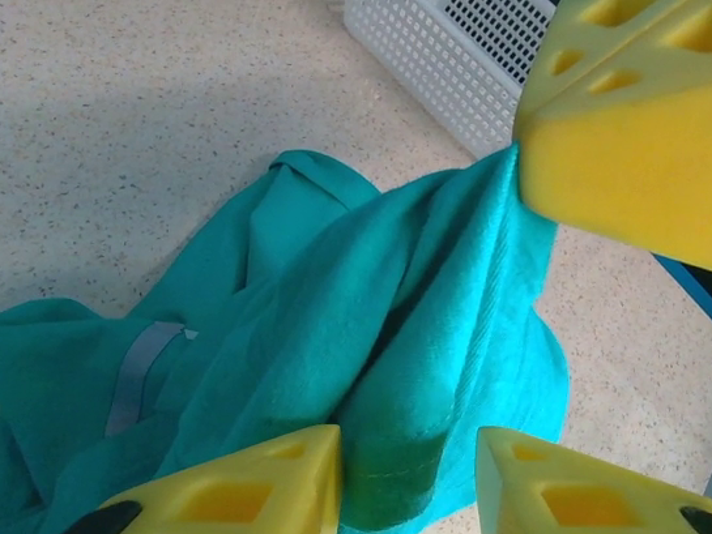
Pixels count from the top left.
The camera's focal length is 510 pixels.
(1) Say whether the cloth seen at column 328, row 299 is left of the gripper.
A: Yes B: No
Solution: A
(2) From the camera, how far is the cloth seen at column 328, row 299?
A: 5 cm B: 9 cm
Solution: B
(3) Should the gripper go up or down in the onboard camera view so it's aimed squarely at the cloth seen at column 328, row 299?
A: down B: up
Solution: B
